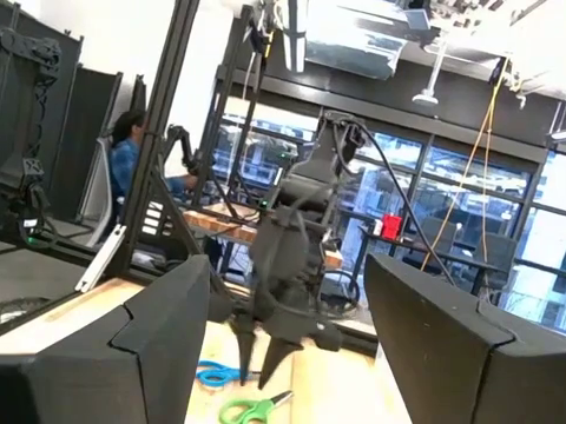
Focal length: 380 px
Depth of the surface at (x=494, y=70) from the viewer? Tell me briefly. About 3.86 meters.
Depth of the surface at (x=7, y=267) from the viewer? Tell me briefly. About 2.53 meters.
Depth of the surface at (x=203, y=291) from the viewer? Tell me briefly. About 0.09 meters.
